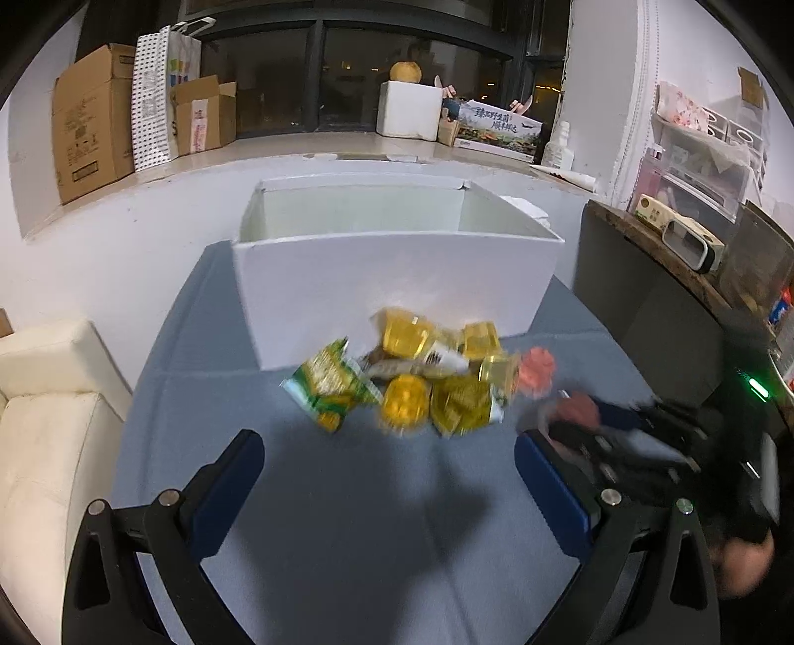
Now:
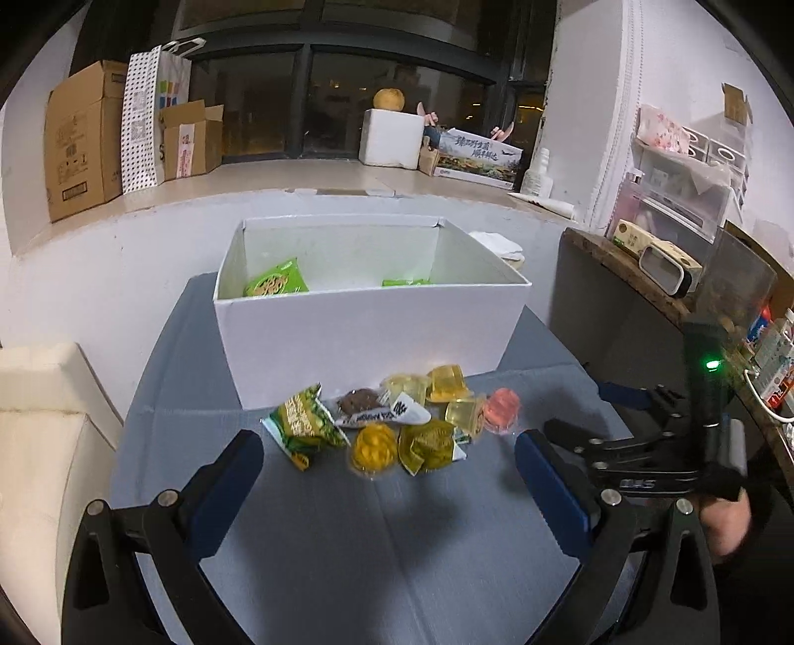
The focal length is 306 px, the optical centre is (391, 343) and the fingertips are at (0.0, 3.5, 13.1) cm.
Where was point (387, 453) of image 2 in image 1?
[419, 410]
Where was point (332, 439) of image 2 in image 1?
[362, 396]
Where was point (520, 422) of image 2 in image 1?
[555, 386]
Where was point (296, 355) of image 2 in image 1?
[321, 306]
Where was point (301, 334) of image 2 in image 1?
[327, 281]
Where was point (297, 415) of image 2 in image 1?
[324, 371]
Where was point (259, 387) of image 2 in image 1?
[281, 343]
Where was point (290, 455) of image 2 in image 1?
[316, 417]
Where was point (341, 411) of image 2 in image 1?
[370, 364]
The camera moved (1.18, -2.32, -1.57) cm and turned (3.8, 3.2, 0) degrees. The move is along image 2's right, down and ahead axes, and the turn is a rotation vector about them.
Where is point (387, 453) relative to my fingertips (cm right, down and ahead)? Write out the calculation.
In image 1: (419, 410)
Lens distortion: too large to triangulate
Estimated depth ≈ 22.7 cm
Right of the camera ≈ -0.3 cm
Down from the camera ≈ 8.6 cm
Offset = (right, down, depth) − fingertips = (-0.3, 8.6, 22.7) − (0.0, 3.5, 13.1) = (-0.3, 5.1, 9.6) cm
If I closed now, would that point be between the fingertips? no
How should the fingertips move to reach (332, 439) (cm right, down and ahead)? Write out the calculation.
In image 1: (362, 396)
Lens distortion: too large to triangulate
Estimated depth ≈ 23.1 cm
Right of the camera ≈ -4.7 cm
Down from the camera ≈ 7.6 cm
Offset = (right, down, depth) − fingertips = (-4.7, 7.6, 23.1) − (0.0, 3.5, 13.1) = (-4.7, 4.1, 10.0) cm
If I closed now, would that point be between the fingertips? no
